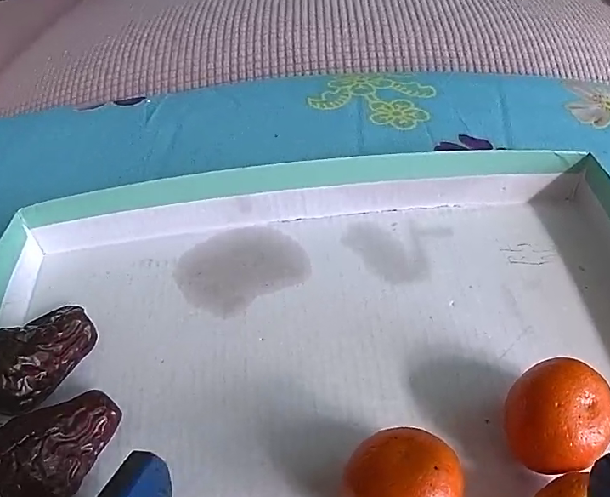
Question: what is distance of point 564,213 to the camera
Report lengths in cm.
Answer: Looks like 23.8cm.

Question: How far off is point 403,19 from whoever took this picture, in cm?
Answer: Approximately 40.9cm.

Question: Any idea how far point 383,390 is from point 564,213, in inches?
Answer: roughly 5.4in

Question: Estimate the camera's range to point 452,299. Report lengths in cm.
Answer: About 20.6cm from the camera.

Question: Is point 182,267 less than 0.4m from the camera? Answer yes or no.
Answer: Yes

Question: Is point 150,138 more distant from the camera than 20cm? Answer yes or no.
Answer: Yes

